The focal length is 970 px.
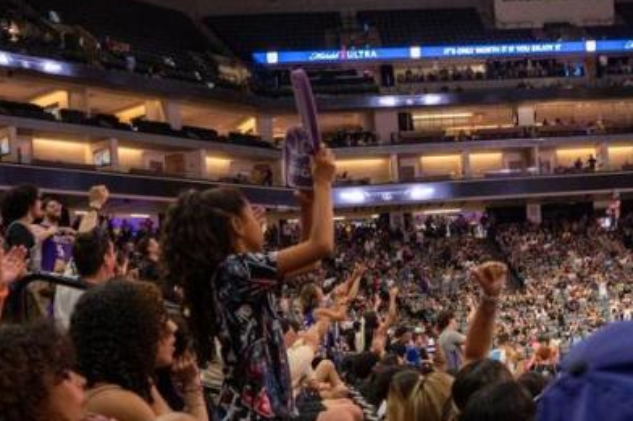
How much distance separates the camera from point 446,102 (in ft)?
122

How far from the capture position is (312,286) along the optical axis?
29.9 feet

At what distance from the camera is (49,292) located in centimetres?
440

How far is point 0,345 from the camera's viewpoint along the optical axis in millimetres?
2293

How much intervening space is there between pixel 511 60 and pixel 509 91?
81.9 inches

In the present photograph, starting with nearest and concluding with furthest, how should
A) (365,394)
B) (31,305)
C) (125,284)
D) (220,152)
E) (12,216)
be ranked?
(125,284) < (31,305) < (12,216) < (365,394) < (220,152)

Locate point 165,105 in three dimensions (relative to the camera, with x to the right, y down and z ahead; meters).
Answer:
(-5.03, -3.53, 34.90)

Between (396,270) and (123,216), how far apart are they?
8.71 meters

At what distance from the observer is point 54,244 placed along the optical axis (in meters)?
6.17

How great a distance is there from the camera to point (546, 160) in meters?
38.3

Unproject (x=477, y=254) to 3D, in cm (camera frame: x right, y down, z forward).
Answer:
(552, 148, 3301)

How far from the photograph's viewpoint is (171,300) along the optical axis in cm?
492

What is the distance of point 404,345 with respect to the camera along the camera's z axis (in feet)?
46.6

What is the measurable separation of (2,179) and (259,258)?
24.2 metres

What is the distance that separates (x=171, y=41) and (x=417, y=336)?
21675mm

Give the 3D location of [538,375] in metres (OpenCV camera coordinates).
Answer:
(0.98, 0.73, 4.17)

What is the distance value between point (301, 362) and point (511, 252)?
28256 mm

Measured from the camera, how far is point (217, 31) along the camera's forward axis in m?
38.8

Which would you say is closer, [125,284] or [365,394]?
[125,284]

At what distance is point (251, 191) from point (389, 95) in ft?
24.3

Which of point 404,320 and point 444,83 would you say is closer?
point 404,320

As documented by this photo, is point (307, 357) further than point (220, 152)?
No

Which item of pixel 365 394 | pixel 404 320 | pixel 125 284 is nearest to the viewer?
pixel 125 284
